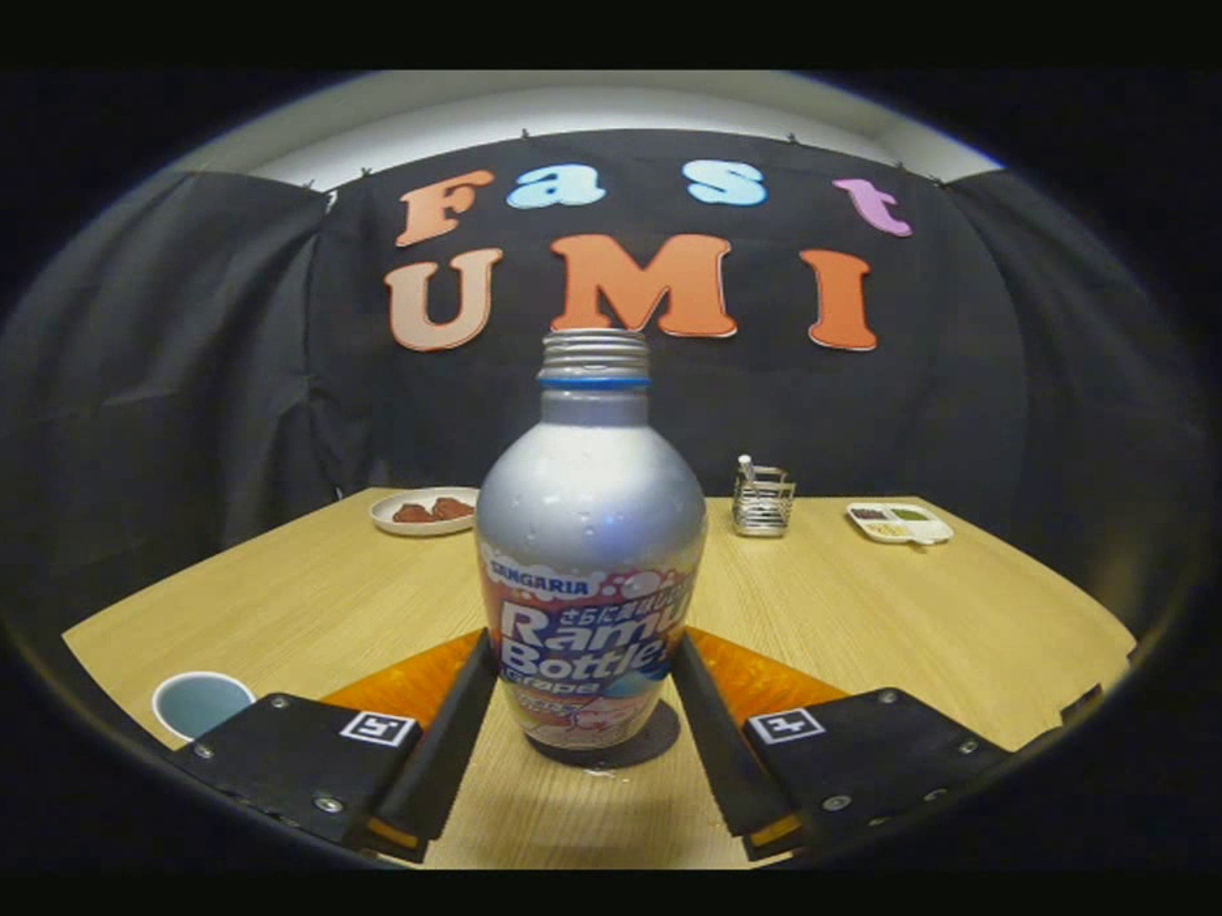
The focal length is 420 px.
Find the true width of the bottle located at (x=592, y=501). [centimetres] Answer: 6.0
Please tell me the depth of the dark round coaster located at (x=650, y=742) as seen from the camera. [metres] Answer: 0.195
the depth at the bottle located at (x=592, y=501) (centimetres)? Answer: 9.7
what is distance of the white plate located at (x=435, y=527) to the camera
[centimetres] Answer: 57.2
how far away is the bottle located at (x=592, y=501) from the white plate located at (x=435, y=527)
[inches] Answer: 20.5
